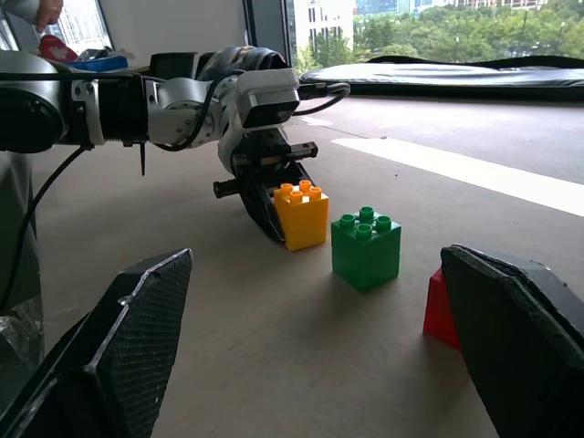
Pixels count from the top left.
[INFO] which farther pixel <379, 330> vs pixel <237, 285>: pixel <237, 285>
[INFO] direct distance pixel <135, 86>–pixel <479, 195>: 31 cm
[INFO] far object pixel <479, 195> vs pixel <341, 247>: pixel <479, 195>
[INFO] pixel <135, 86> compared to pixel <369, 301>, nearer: pixel <369, 301>
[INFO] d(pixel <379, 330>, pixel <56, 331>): 19 cm
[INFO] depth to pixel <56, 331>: 22 cm
